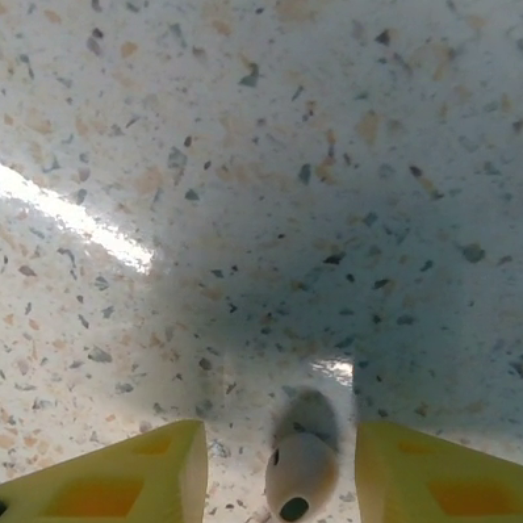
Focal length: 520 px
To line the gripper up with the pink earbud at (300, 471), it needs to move 0.4 cm right.
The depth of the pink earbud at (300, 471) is 9.1 cm.
